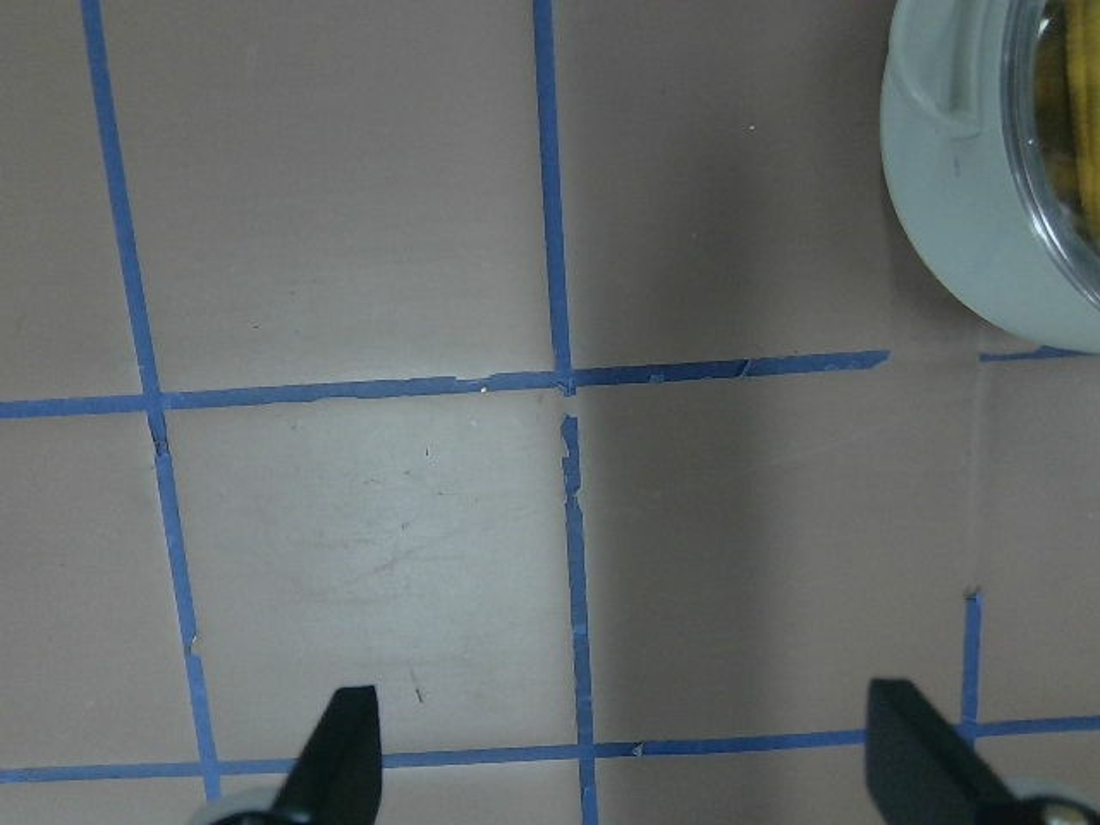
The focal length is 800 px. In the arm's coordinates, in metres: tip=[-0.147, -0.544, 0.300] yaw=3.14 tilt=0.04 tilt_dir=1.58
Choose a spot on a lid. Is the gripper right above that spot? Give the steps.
Lid: pixel (1052, 47)
Where the gripper would land: (579, 436)
Gap right in the image ≈ 0.218 m
Gap up in the image ≈ 0.188 m
Image right, in the arm's axes = (cos(yaw), sin(yaw)) = (cos(3.14), sin(3.14)) = (-1.000, 0.002)
Image up, in the arm's axes = (-sin(yaw), cos(yaw)) = (-0.002, -1.000)
Move = gap right · image right + gap up · image up = 0.218 · (-1.000, 0.002) + 0.188 · (-0.002, -1.000) = (-0.218, -0.188) m
Goal = tip + move = (-0.147, -0.544) + (-0.218, -0.188) = (-0.365, -0.732) m
Distance to move = √((-0.218)² + (-0.188)²) = 0.288 m
Lined up (within 0.02 m)? 0.288 ≥ 0.02, so no
